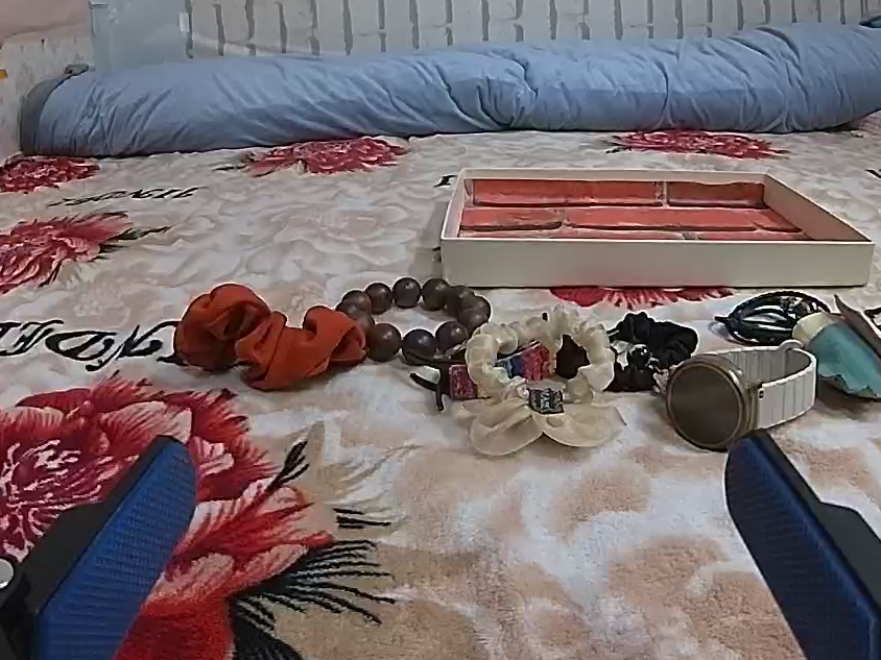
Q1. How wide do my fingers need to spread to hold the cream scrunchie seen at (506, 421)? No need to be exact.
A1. 59 mm

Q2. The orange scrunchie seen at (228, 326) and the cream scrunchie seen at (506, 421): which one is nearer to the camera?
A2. the cream scrunchie

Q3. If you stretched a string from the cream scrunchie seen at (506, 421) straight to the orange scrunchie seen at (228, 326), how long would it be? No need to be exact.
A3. 145 mm

